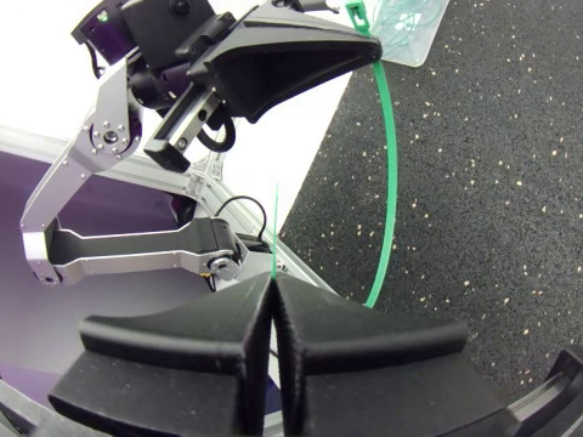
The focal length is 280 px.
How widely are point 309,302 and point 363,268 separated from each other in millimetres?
305

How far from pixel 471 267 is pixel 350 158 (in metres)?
0.238

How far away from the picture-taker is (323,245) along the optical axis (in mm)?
420

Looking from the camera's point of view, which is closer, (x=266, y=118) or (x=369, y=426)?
(x=369, y=426)

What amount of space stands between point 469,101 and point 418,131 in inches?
3.30

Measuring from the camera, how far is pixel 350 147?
409 millimetres

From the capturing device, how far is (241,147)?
68.6 centimetres

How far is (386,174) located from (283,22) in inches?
10.87

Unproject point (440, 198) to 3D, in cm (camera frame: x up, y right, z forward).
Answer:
(2.2, 17.8, 29.5)

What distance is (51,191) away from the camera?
203 mm

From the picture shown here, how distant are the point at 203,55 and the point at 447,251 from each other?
0.990ft

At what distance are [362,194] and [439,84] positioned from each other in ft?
0.635

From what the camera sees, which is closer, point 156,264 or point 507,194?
point 507,194

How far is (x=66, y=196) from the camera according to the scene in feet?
0.707

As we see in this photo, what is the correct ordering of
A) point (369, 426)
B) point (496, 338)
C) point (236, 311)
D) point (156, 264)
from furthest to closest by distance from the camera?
point (156, 264) → point (496, 338) → point (236, 311) → point (369, 426)

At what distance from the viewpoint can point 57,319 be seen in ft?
2.674

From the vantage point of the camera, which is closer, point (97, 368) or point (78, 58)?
point (97, 368)

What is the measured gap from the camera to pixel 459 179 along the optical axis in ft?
0.911

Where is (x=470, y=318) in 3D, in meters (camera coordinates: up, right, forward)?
(-0.111, 0.196, 0.242)

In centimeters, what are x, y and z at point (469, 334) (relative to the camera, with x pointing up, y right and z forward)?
(-12.9, 19.6, 23.7)

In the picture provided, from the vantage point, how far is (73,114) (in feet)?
1.597

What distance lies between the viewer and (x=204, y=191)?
71.1cm

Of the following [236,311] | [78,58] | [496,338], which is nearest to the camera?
[236,311]
